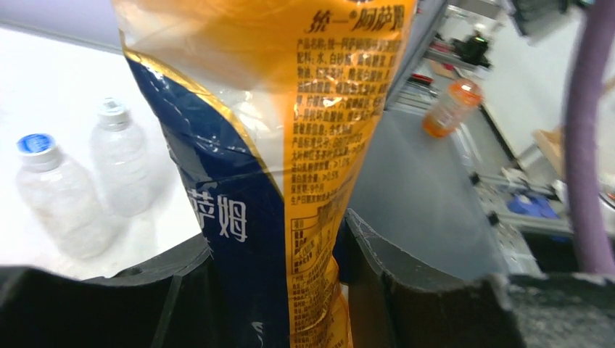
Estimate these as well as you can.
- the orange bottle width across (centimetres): 8.2
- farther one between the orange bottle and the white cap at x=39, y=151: orange bottle
